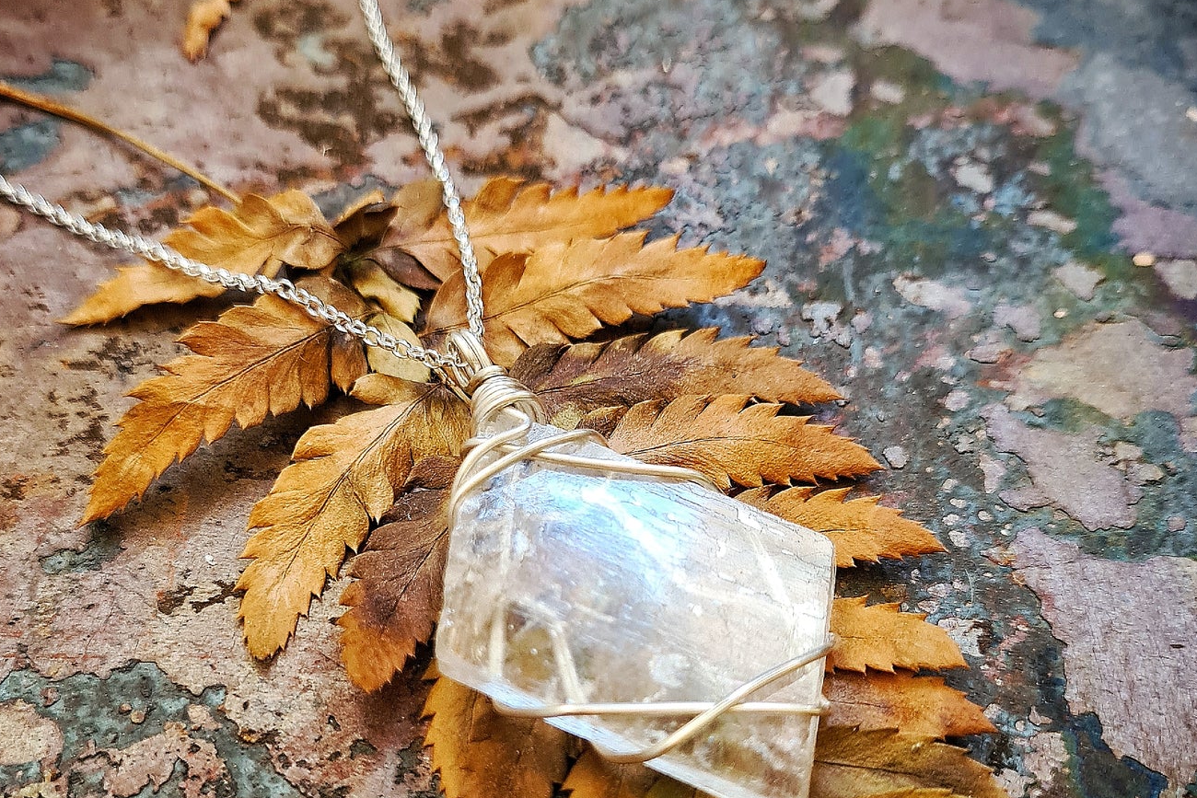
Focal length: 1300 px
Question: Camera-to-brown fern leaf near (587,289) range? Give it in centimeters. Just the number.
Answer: 9.2

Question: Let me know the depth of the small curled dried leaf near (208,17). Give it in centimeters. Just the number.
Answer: 11.2

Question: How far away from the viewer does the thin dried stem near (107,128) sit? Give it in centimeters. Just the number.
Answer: 10.6

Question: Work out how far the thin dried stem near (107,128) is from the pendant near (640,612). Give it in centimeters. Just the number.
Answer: 6.4

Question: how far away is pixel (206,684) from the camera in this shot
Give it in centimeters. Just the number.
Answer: 8.5

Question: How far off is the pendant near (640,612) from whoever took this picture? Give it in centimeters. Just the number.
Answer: 7.7

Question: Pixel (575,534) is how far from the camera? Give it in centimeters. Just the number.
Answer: 7.9

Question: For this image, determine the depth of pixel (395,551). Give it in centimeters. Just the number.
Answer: 8.4

